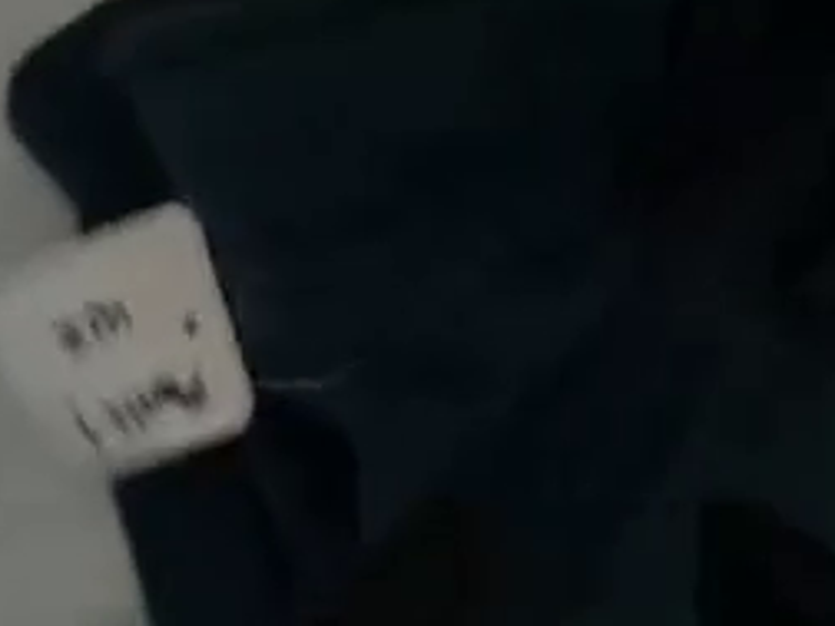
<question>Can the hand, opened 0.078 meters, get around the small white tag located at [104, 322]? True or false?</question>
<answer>True.</answer>
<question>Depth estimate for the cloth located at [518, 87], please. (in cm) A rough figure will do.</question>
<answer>~20 centimeters.</answer>
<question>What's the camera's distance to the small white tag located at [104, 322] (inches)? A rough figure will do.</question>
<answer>~8 inches.</answer>
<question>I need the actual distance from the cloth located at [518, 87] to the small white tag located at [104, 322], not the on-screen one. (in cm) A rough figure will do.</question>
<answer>~9 centimeters.</answer>
